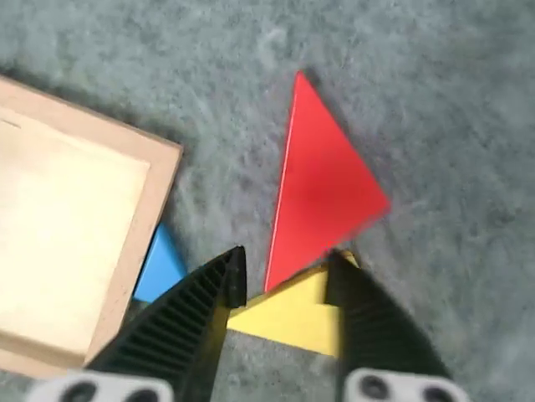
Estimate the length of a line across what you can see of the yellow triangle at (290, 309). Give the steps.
Real size ≈ 3.4 cm
Edge pixels: (282, 342), (300, 274)
Size in pixels = √((300 − 282)² + (342 − 274)²) = 70 px
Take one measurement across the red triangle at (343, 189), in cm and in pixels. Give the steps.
Real size ≈ 4.8 cm
Edge pixels: (281, 180), (387, 197)
Size in pixels = √((387 − 281)² + (197 − 180)²) = 107 px
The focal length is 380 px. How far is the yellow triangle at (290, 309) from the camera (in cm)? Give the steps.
Distance from the camera = focal length × real size / size in pixels = 380 × 3.4 / 70 = 18.5 cm
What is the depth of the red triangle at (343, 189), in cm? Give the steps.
Distance from the camera = focal length × real size / size in pixels = 380 × 4.8 / 107 = 17.0 cm
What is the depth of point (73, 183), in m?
0.160
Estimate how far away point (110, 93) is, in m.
0.155
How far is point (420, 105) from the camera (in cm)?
16.4
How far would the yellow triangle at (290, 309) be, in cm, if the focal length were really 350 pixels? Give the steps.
Distance from the camera = focal length × real size / size in pixels = 350 × 3.4 / 70 = 17.0 cm
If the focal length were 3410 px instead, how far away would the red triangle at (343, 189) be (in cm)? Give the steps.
Distance from the camera = focal length × real size / size in pixels = 3410 × 4.8 / 107 = 153.0 cm
